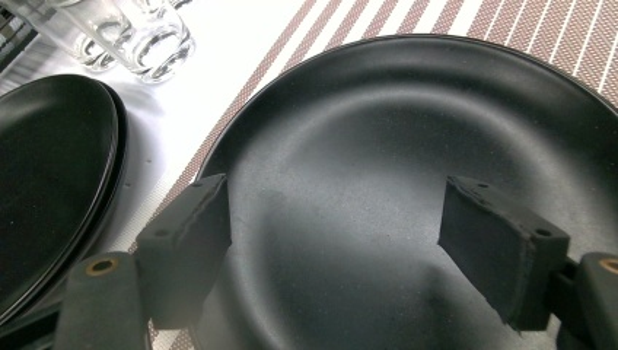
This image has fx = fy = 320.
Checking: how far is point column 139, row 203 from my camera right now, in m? Its depth is about 0.223 metres.
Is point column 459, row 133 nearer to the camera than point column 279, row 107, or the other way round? Should be point column 459, row 133.
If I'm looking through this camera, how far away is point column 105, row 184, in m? Maybe 0.193 metres.
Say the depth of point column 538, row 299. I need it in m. That's 0.067 metres.
